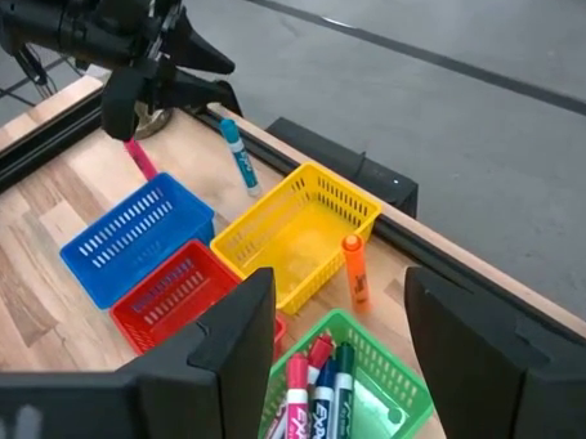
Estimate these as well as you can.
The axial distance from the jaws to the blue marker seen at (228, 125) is 37.1 cm.
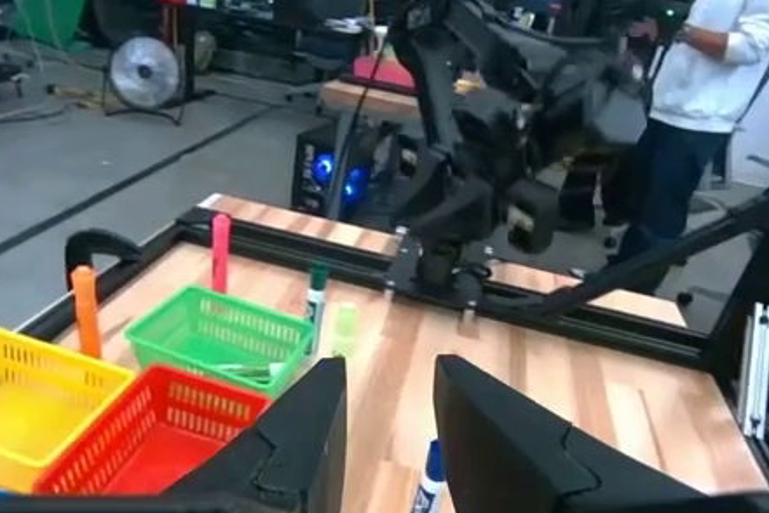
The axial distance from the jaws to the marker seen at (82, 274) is 35.6 cm.
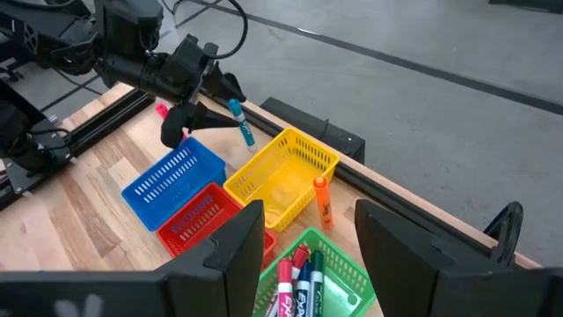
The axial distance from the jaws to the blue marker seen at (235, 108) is 38.2 cm.
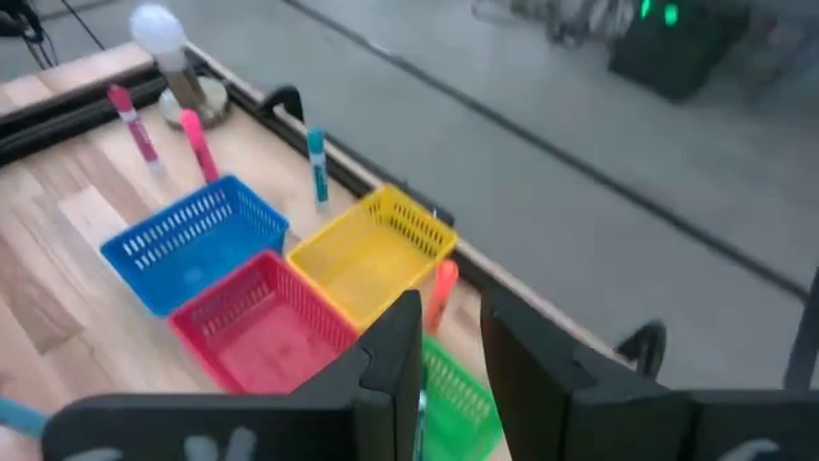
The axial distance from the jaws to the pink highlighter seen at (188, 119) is 36.3 cm.
